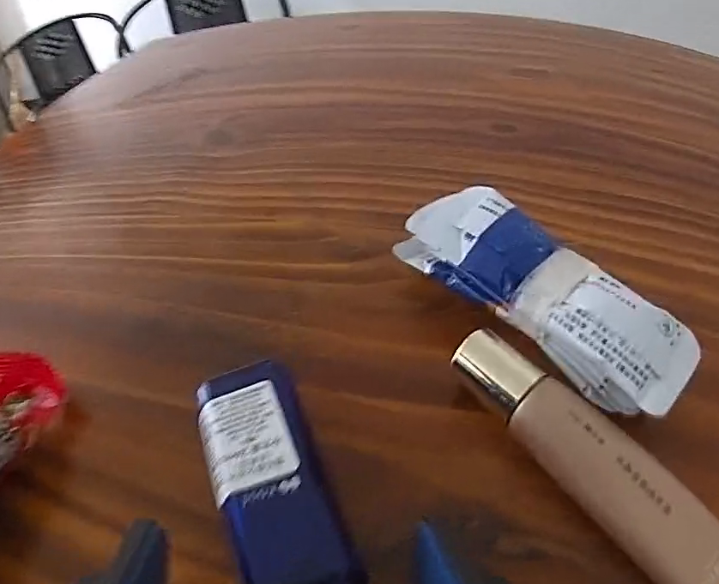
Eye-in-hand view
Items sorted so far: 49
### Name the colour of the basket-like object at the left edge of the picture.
It is bright red.

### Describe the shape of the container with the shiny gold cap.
It is long and narrow, like a cylinder.

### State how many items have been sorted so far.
49 items

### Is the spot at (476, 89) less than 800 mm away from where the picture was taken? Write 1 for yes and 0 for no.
1

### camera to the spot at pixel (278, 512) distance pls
108 mm.

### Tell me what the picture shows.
A wooden table holds a dark blue container with a white label, a beige bottle with a gold cap, a bundle of white and blue packets and part of a red basket-like object, with black chairs behind.

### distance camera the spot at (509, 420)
133 mm.

